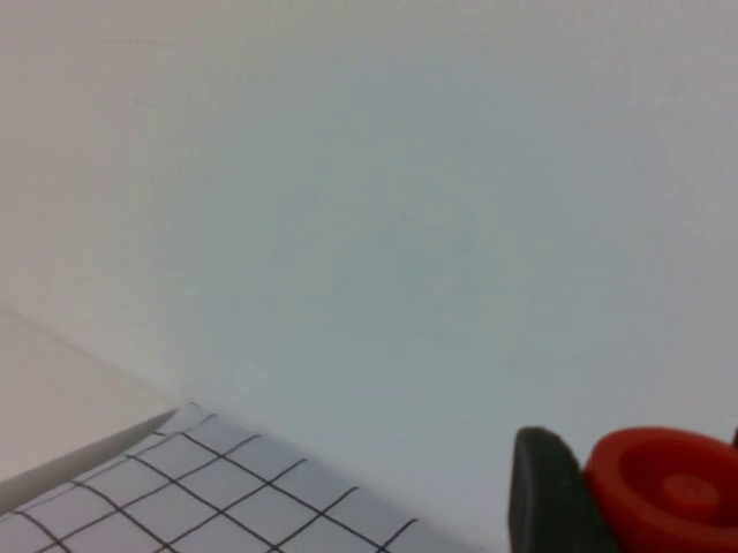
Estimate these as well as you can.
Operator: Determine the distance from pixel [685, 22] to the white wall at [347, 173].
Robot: 17.6 centimetres
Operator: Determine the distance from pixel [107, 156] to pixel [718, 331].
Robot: 42.4 centimetres
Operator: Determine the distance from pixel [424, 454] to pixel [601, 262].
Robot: 15.5 centimetres
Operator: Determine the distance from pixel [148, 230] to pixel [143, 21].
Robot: 14.4 centimetres
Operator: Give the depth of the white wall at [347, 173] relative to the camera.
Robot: 37.7 centimetres
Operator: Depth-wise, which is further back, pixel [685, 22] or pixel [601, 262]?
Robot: pixel [601, 262]
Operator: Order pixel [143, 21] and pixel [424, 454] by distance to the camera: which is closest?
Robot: pixel [424, 454]
